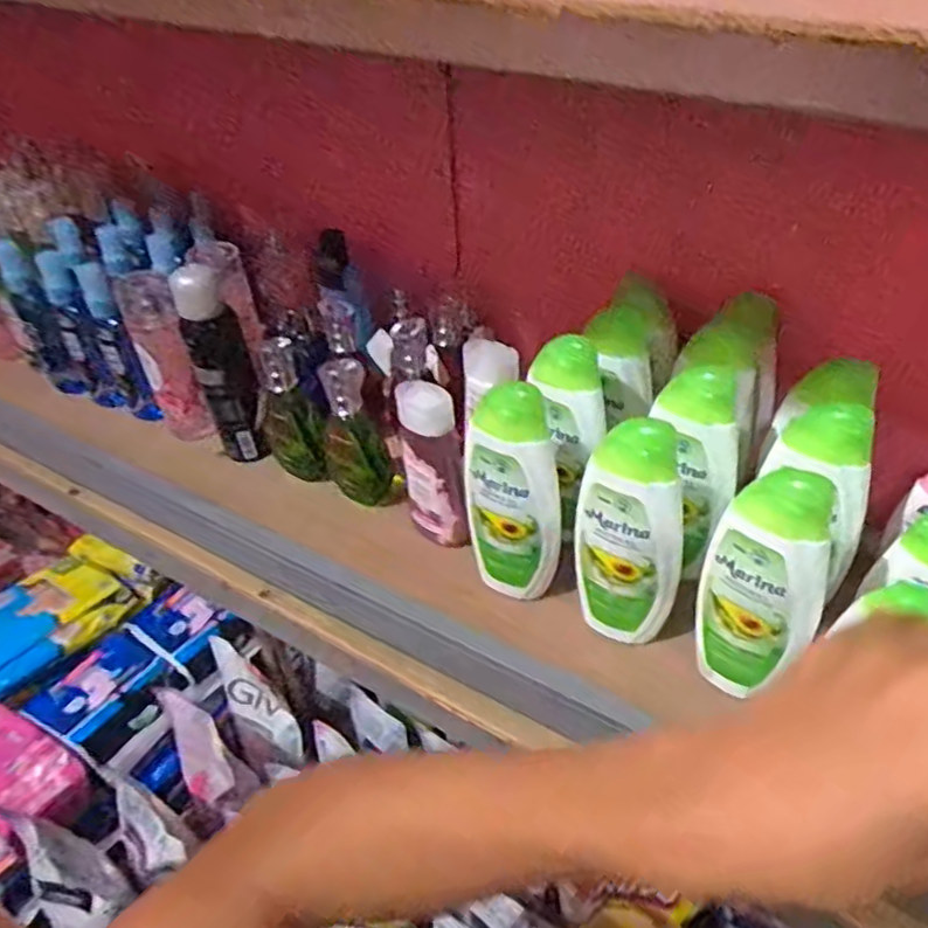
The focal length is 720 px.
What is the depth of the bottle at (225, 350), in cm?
57.6
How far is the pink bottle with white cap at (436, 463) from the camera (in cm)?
51.4
